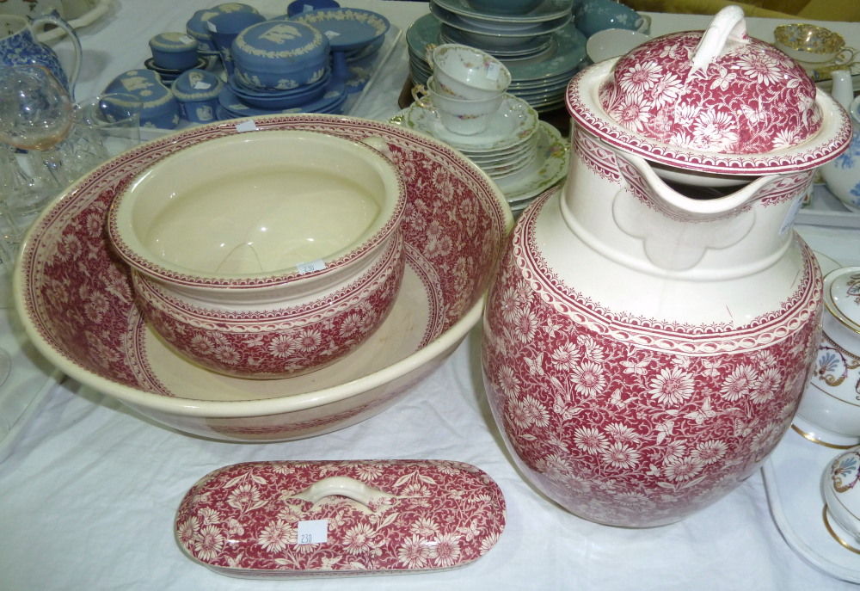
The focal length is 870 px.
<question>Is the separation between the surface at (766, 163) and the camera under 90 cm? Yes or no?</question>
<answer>yes</answer>
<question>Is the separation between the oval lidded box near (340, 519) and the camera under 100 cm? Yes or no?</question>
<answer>yes</answer>
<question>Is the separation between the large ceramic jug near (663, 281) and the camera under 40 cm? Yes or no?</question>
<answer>no</answer>
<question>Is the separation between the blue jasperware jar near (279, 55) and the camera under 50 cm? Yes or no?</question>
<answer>no</answer>
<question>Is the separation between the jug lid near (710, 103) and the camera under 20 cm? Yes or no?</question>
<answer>no</answer>
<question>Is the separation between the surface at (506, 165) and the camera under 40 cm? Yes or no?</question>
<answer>no</answer>
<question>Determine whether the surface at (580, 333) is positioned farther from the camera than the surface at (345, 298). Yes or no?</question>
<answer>no</answer>
